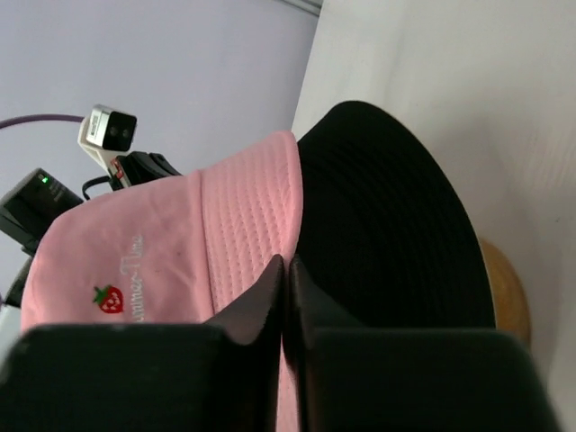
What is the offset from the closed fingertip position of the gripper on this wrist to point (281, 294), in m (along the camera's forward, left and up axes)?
(-0.050, 0.001, -0.005)

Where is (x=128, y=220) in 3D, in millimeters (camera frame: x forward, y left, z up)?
(203, 93, -3)

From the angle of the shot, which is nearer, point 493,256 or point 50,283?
point 50,283

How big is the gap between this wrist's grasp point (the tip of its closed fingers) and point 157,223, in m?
0.091

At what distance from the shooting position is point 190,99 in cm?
78.7

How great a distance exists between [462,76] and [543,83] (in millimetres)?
93

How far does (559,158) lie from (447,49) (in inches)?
7.73

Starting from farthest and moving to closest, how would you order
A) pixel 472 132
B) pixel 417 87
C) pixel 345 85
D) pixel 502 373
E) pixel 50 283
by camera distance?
pixel 345 85 → pixel 417 87 → pixel 472 132 → pixel 50 283 → pixel 502 373

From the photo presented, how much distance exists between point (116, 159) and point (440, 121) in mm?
332

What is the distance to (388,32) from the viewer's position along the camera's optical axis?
0.506 m

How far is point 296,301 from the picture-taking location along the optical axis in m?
0.095

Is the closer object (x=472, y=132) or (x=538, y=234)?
(x=538, y=234)

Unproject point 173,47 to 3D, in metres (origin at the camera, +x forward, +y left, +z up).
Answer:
(0.760, 0.253, 0.364)

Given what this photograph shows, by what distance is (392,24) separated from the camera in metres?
0.500

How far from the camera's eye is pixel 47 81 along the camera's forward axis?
699mm

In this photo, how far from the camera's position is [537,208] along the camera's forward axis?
9.80 inches

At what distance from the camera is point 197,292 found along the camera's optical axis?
0.183 metres

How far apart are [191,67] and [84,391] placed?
33.25 inches

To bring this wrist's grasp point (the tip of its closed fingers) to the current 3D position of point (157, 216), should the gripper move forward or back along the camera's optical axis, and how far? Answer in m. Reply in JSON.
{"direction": "forward", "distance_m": 0.052}

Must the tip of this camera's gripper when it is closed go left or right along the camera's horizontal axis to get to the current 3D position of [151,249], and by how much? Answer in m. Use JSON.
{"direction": "left", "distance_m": 0.075}

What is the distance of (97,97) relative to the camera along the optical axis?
0.730 metres

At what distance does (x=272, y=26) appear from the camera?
81.7 cm

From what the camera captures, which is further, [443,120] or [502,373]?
[443,120]

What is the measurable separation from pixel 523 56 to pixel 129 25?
73.3 centimetres

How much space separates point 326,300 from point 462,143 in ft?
0.963

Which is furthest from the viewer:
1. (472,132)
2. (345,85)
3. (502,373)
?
(345,85)

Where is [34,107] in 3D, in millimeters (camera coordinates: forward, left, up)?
(699, 509, 216)
